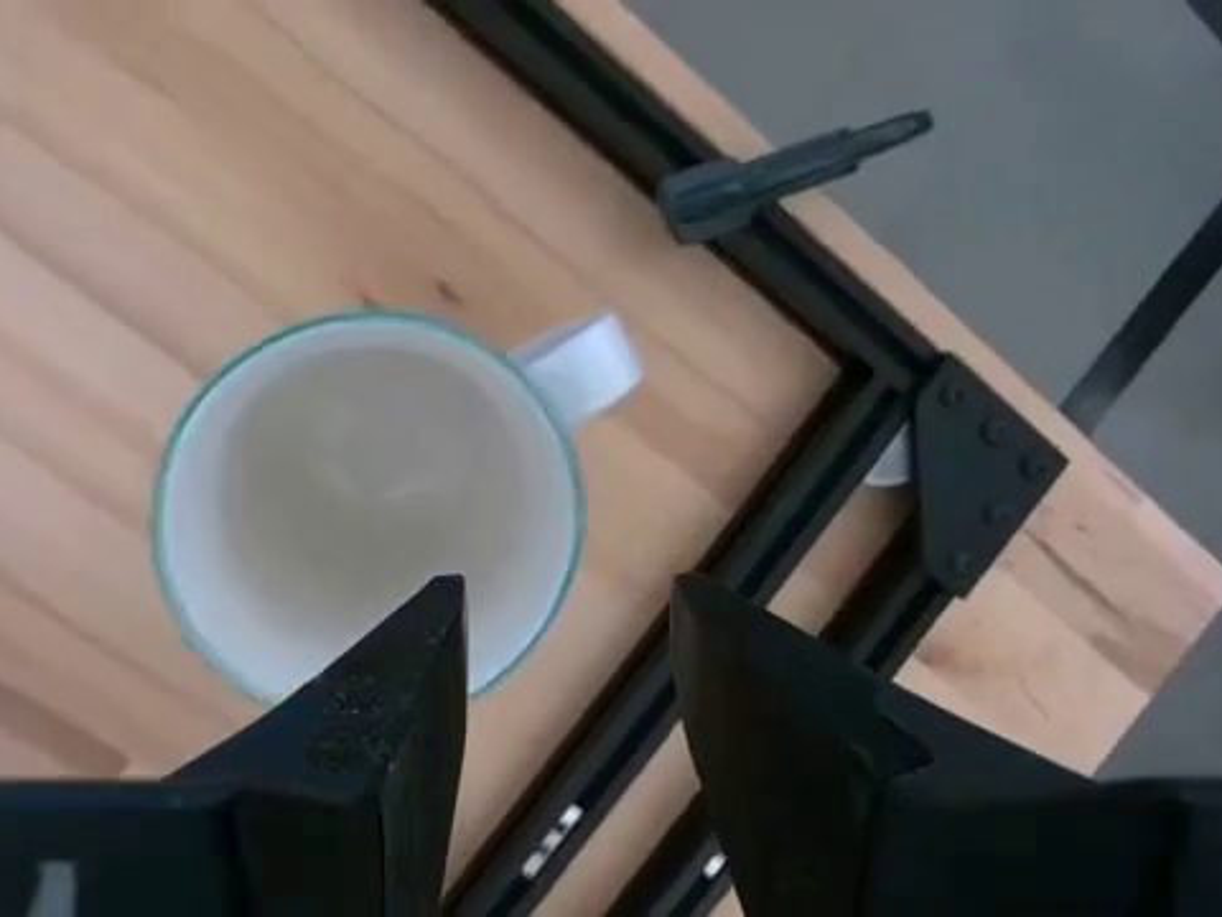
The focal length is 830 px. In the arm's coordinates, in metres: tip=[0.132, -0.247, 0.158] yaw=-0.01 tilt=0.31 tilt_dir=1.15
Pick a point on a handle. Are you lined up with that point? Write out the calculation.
Handle: at (584, 365)
Going straight down, the gripper lands at: (467, 479)
Error right in the image ≈ 0.019 m
Error up in the image ≈ 0.035 m
Image right, in the arm's axes = (cos(yaw), sin(yaw)) = (cos(-0.01), sin(-0.01)) = (1.000, -0.010)
Image up, in the arm's axes = (-sin(yaw), cos(yaw)) = (0.010, 1.000)
Move = error right × image right + error up × image up = 0.019 × (1.000, -0.010) + 0.035 × (0.010, 1.000) = (0.019, 0.035) m
New position = tip + move = (0.132, -0.247) + (0.019, 0.035) = (0.151, -0.212) m
Distance to move = √(0.019² + 0.035²) = 0.040 m
Lined up (within 0.02 m)? 0.040 ≥ 0.02, so no
